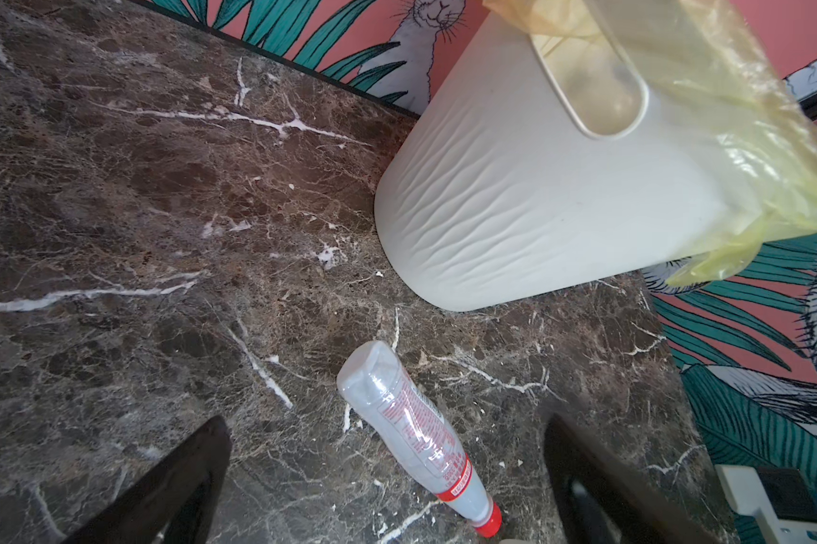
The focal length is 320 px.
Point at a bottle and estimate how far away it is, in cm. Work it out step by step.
Position in the image: (376, 386)
Edges: (399, 463), (448, 423)
Span in the image = sqrt((448 - 399)**2 + (463 - 423)**2) = 63 px
True span ~ 5.2 cm
Depth = focal length * true span / span in the image = 320 * 5.2 / 63 = 26.4 cm
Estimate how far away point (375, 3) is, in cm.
40.2
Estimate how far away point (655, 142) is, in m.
0.161
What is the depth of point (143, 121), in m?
0.306
